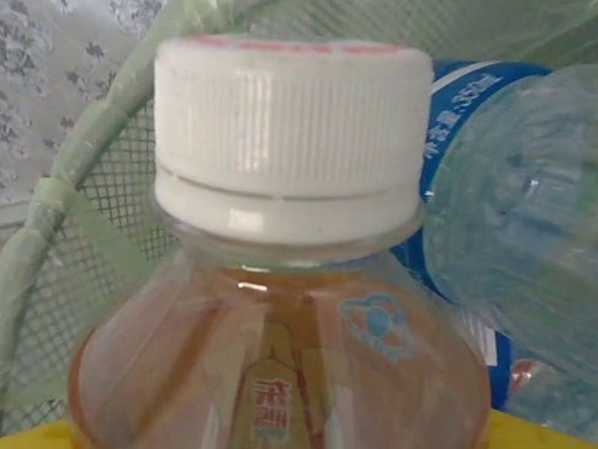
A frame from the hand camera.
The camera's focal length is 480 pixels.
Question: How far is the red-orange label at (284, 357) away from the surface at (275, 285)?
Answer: ~1.0 centimeters

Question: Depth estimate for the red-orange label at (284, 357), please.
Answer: Estimated at 6.1 centimeters.

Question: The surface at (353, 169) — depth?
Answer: Looks like 6.1 centimeters.

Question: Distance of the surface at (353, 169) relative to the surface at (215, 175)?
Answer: I'd say 1.8 centimeters.

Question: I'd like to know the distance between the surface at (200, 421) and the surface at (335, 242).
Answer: It comes to 2.8 centimeters.

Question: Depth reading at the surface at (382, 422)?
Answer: I'd say 6.1 centimeters.

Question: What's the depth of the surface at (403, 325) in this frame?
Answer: 7.1 centimeters.

